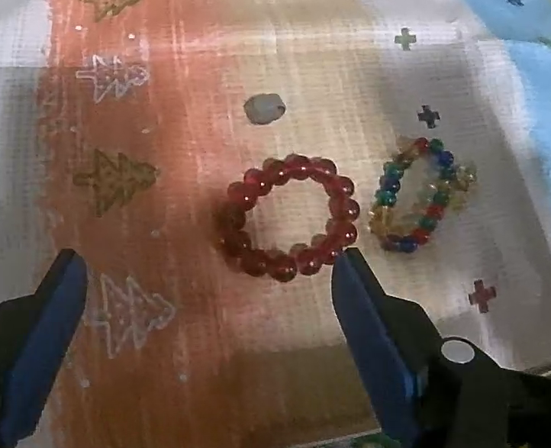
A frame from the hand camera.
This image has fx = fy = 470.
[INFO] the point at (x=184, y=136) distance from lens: 24.1 cm
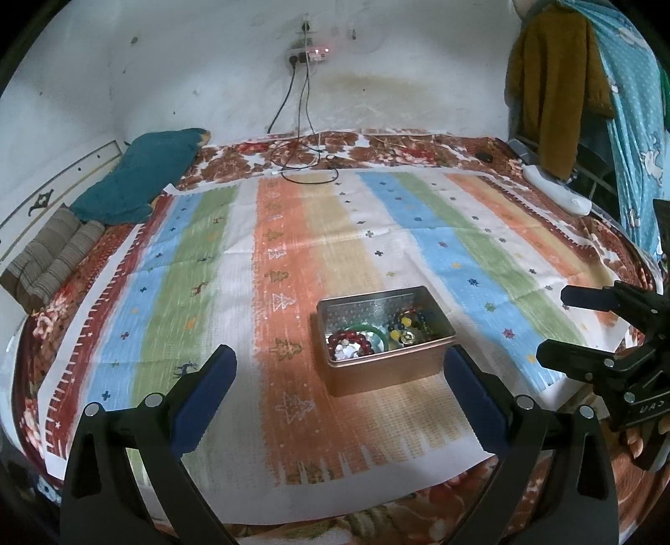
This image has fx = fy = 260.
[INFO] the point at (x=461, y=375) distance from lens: 9.0 cm
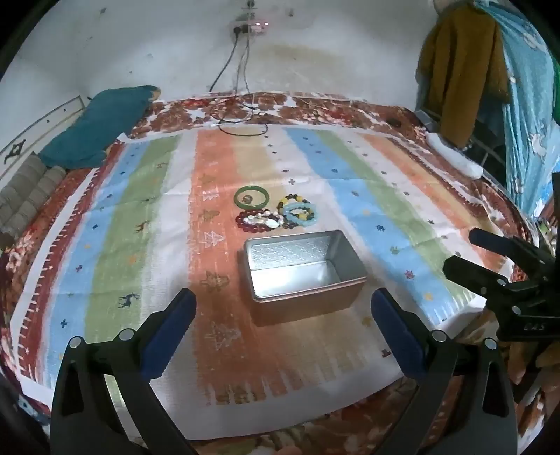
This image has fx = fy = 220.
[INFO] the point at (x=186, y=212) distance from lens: 38.1 cm
